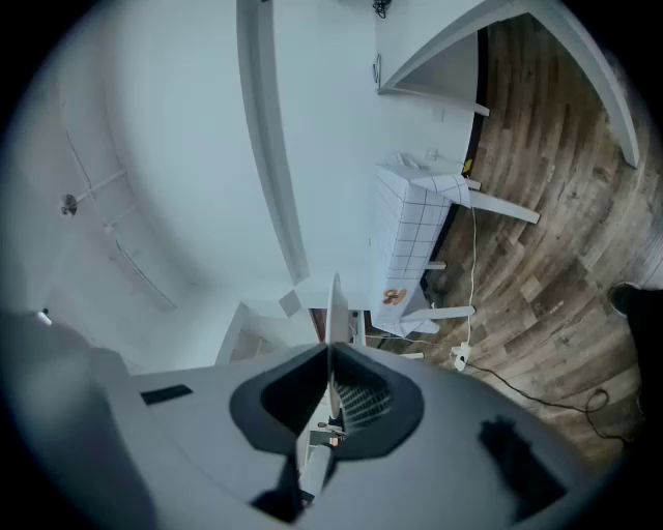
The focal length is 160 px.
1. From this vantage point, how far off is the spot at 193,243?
1.091 meters
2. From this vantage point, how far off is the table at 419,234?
0.426 meters
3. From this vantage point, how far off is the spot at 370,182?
0.895 meters
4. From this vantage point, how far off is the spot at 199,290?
1.485 meters
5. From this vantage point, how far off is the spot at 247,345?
2.371 meters
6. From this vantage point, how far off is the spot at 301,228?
1.163 meters
